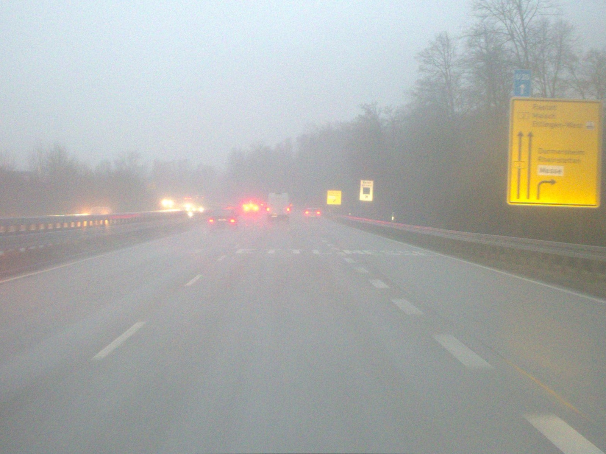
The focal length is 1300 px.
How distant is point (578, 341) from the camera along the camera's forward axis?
1663 inches

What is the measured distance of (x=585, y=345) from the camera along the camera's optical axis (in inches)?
1660

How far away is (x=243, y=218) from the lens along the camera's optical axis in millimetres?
74563

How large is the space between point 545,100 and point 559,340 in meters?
7.78

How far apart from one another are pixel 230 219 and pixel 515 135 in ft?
112

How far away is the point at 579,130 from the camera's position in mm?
42267

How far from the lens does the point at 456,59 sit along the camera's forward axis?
42.5 m

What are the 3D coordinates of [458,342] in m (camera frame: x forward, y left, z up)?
(42.62, -5.10, -3.78)

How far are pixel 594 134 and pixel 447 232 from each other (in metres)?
5.69

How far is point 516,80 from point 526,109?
101 cm

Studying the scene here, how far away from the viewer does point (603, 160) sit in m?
42.2

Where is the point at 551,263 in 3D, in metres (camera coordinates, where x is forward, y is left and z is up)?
(42.32, -8.11, -1.18)

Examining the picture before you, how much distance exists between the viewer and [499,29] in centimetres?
4220

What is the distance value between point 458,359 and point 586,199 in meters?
6.67

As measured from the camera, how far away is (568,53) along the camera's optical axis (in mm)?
42047

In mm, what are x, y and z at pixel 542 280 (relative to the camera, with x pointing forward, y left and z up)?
(42405, -7805, -1728)

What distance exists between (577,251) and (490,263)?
9.27 ft

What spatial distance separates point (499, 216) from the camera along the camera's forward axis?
140 ft
